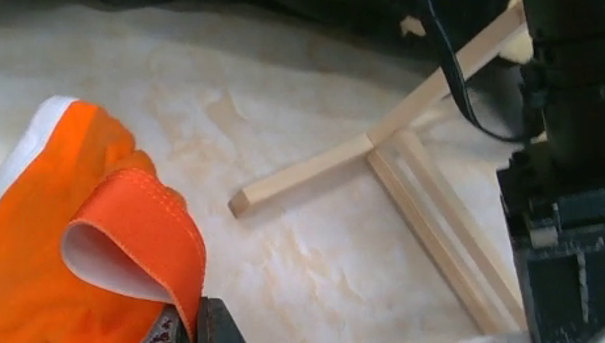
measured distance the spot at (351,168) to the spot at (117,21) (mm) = 203
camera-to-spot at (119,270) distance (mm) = 143
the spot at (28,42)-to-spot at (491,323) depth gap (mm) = 69
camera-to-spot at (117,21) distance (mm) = 401
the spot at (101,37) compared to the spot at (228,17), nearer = spot at (101,37)
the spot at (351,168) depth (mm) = 448
